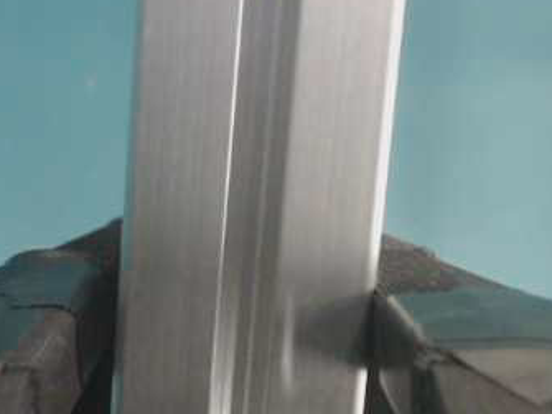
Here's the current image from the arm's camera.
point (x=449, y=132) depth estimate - 0.52 metres
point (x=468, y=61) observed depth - 0.51 metres
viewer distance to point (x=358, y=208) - 0.12 metres
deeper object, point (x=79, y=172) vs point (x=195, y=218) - point (x=79, y=172)
